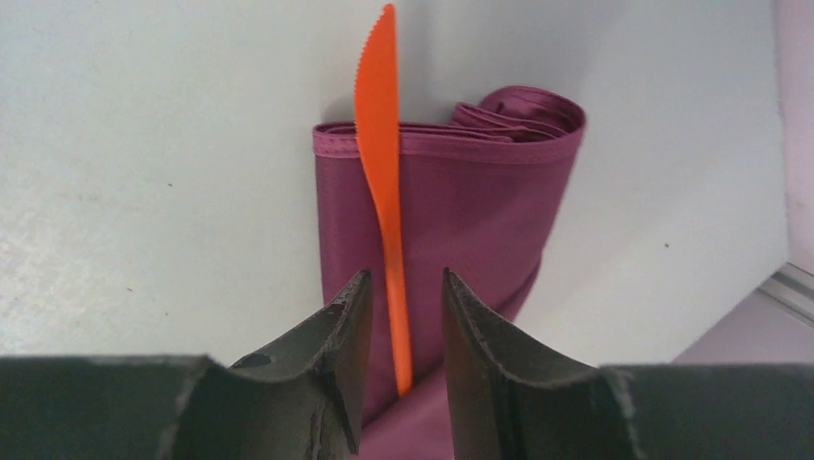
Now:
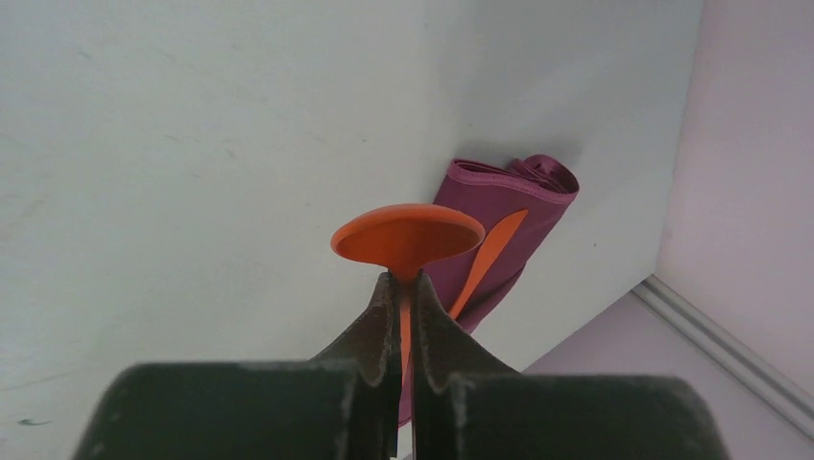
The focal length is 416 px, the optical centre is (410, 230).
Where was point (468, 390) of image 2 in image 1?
on the gripper
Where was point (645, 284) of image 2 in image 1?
[778, 277]
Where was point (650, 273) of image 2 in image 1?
[783, 262]
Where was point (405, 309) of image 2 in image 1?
on the gripper
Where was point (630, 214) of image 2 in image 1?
[717, 190]
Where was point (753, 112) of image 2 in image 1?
out of view
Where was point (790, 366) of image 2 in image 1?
out of view
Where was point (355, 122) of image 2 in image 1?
[132, 161]
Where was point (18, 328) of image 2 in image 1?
out of view
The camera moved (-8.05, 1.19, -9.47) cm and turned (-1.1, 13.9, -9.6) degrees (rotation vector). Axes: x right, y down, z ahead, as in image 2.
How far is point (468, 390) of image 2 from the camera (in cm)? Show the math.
Match in image 1: it moves with the camera, so can't triangulate
Depth ≈ 3.1 cm
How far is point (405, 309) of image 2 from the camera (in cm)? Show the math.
Match in image 1: it moves with the camera, so can't triangulate
Depth ≈ 11.3 cm
